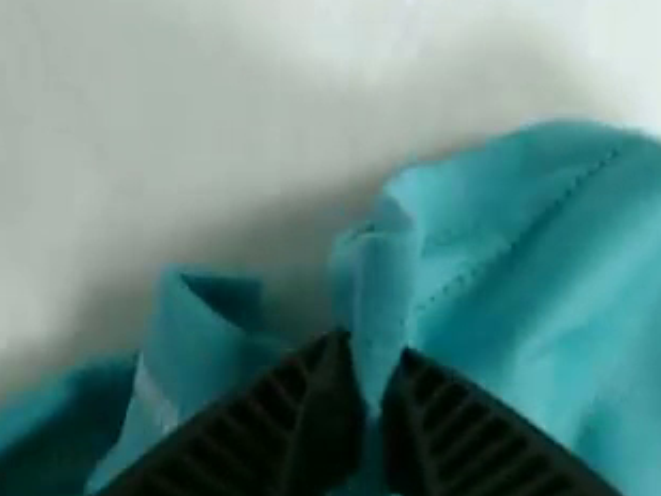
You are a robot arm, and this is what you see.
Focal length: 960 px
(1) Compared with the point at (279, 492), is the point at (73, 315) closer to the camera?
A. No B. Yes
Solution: A.
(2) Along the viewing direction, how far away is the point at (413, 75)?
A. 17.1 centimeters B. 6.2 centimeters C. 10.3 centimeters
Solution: A.
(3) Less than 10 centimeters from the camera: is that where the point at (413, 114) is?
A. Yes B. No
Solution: B.
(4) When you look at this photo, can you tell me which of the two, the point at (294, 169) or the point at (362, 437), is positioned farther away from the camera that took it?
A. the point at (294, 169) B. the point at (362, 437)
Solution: A.
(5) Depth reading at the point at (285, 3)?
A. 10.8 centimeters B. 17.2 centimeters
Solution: B.
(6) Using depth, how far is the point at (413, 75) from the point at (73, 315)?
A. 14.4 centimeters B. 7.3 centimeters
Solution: B.
